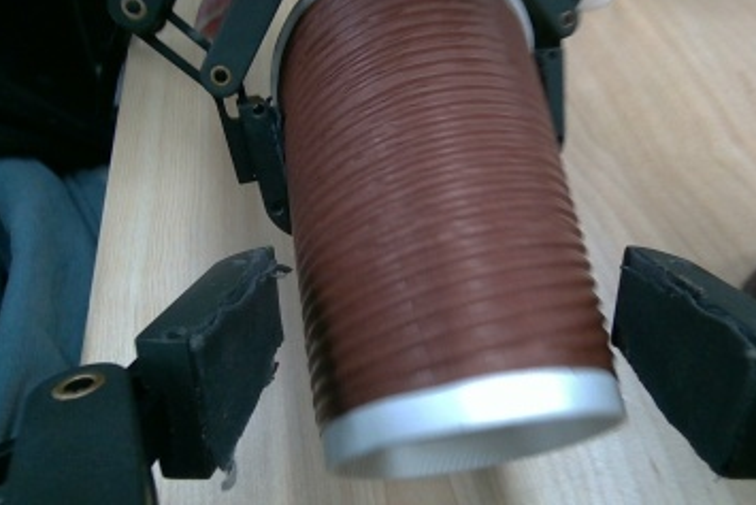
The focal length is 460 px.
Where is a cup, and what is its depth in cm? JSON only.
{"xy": [429, 226], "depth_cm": 8.6}
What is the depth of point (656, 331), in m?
0.08
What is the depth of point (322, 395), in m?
0.09
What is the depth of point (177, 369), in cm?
6.5
